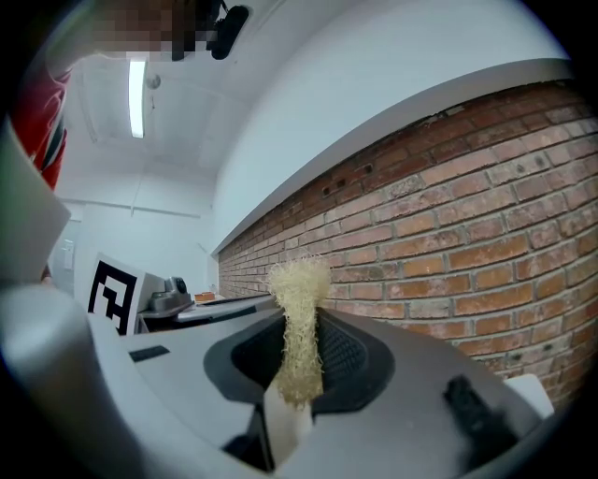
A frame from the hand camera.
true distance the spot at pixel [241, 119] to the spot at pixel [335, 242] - 92.1 inches
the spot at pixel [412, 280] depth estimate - 13.0 inches
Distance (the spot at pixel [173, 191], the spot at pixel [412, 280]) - 131.2 inches
